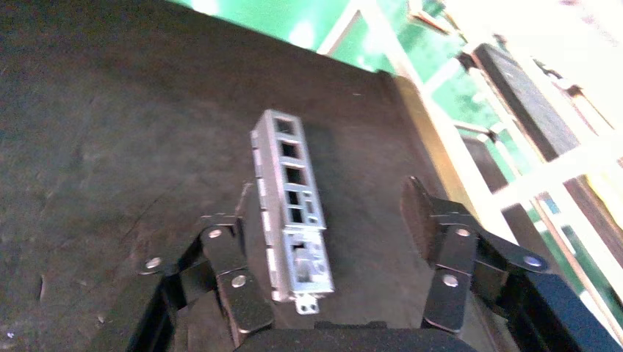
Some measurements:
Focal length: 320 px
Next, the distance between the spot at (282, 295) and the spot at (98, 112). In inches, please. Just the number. 5.7
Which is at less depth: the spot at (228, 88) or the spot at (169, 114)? spot at (169, 114)
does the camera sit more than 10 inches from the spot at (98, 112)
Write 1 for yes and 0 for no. 0
